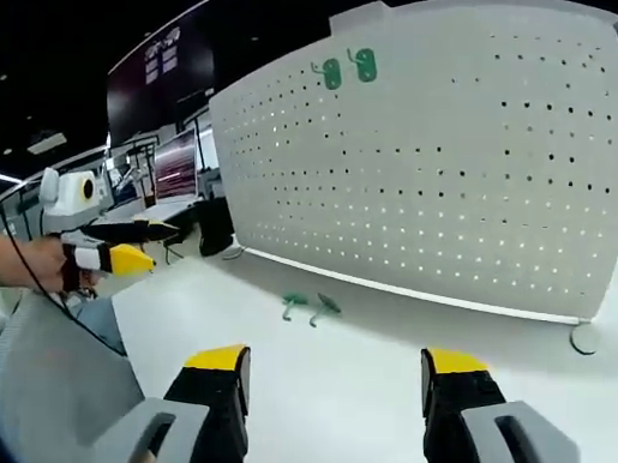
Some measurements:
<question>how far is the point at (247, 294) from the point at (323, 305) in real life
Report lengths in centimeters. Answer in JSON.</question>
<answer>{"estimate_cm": 14.2}</answer>
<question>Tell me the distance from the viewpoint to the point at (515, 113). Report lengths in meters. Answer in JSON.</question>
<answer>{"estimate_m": 0.169}</answer>
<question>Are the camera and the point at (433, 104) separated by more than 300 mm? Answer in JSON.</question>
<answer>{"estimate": false}</answer>
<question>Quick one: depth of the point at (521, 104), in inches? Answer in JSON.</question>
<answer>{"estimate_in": 6.3}</answer>
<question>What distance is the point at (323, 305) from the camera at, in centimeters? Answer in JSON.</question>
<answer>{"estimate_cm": 36.2}</answer>
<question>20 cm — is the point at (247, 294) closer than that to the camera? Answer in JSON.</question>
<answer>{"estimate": false}</answer>
